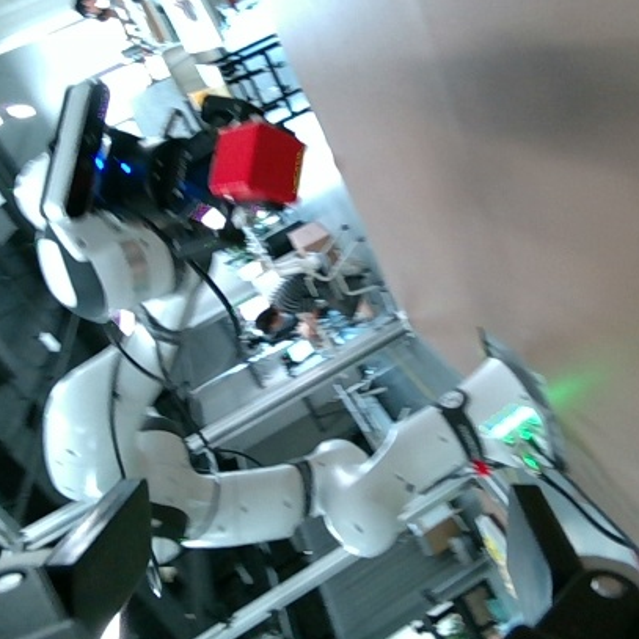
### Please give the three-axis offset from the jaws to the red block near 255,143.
Left by 6.9 cm / up by 12.0 cm / forward by 26.8 cm

